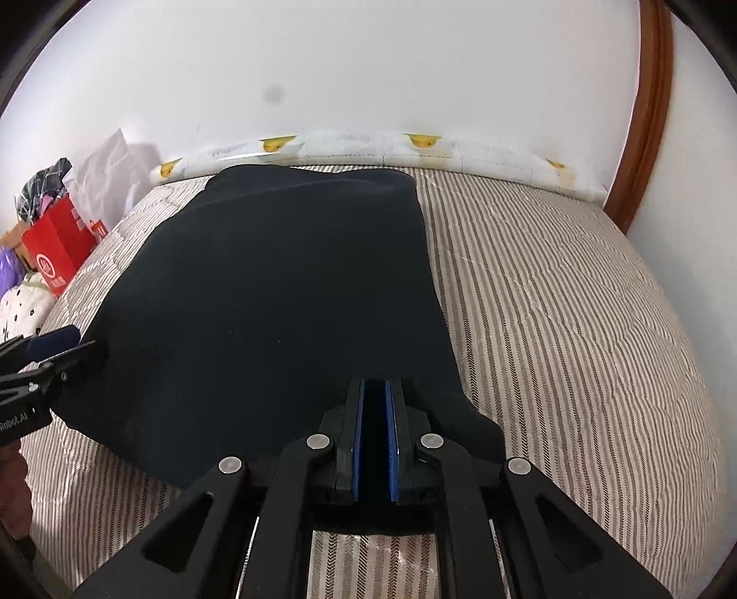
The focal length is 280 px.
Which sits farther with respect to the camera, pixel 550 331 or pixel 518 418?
pixel 550 331

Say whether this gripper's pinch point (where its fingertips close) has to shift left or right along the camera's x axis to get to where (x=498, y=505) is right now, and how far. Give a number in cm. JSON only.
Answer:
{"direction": "right", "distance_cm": 3.2}

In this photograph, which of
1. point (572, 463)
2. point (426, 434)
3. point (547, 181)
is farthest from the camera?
point (547, 181)

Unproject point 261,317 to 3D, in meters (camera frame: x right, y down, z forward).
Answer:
(-0.062, 0.002, 0.147)

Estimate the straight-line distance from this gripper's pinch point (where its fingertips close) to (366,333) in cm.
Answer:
3.1

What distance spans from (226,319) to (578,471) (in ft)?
0.780

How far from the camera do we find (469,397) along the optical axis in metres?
0.169

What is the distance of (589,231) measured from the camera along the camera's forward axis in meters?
0.322

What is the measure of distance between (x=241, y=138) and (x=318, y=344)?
488 mm

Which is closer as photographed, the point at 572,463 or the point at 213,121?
the point at 572,463

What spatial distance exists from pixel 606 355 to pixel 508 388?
0.116 meters

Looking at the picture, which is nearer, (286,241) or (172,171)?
(286,241)

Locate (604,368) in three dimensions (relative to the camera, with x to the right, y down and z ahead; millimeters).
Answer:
(192, 46, 178)

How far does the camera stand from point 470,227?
29.7 centimetres

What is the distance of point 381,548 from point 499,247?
0.929 feet

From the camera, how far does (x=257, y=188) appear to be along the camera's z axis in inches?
10.16

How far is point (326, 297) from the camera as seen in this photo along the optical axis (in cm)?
15.7

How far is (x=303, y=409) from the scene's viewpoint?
120 mm

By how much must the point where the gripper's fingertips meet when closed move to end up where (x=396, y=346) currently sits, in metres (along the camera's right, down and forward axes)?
(0.010, -0.020, 0.011)

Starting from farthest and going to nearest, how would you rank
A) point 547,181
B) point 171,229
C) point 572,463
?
point 547,181
point 171,229
point 572,463

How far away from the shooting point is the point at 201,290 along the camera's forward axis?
157mm

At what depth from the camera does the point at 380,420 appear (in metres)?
0.107

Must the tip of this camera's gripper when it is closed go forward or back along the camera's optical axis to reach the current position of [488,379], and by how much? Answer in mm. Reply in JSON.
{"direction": "forward", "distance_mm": 48}

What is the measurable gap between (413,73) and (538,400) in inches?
18.37

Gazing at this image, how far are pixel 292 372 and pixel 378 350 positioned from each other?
4.3 cm

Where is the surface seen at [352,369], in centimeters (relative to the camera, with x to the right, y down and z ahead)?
(-1.1, 2.6, 13.1)

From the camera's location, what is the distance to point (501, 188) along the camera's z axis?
37.5cm
